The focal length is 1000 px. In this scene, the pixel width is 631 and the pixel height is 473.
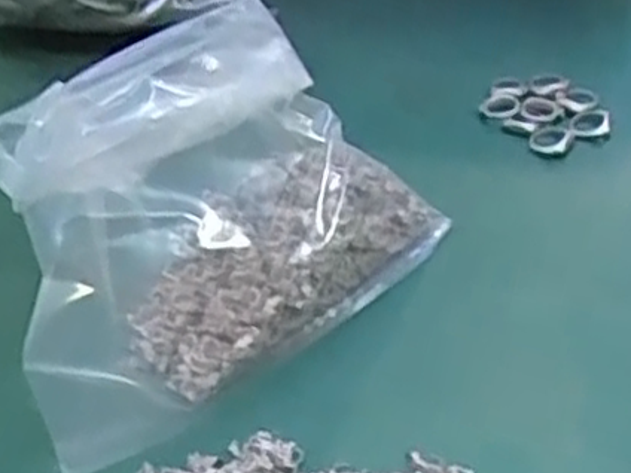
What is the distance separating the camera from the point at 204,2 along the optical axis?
0.654 metres

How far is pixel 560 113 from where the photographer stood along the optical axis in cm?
55.4

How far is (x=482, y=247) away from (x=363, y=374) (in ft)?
0.316

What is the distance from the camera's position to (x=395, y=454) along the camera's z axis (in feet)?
1.346

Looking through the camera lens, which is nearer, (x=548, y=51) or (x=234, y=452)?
(x=234, y=452)

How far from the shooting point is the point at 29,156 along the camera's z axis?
391mm

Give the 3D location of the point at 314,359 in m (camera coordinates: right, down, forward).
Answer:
(0.000, 0.055, 0.455)

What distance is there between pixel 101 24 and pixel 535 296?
1.189 feet

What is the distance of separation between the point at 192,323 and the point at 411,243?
0.114m

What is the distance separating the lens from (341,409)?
16.76 inches

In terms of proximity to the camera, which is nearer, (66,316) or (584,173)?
(66,316)

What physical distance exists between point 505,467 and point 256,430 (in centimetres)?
10.3

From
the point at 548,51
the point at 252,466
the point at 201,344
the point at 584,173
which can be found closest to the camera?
the point at 252,466

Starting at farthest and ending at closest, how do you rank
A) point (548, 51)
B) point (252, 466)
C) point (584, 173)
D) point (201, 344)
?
point (548, 51)
point (584, 173)
point (201, 344)
point (252, 466)

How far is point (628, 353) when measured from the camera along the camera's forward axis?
0.432 meters

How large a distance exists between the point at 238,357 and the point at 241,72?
0.408 ft

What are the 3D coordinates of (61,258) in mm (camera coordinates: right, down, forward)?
(-105, 9, 420)

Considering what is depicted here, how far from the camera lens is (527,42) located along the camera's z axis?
0.587 m

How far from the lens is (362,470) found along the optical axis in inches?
15.92

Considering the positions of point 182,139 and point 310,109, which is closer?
point 182,139

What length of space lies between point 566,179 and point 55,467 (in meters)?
0.286

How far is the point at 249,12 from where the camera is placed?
16.56 inches

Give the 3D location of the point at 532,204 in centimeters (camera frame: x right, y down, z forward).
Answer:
(11.1, -1.6, 50.9)
